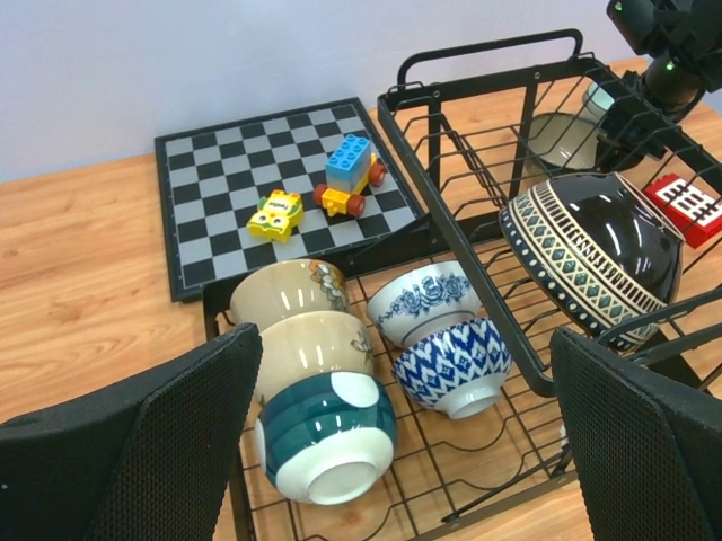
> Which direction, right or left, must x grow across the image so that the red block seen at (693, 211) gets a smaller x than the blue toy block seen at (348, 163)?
left
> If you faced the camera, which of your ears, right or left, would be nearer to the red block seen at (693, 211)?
left
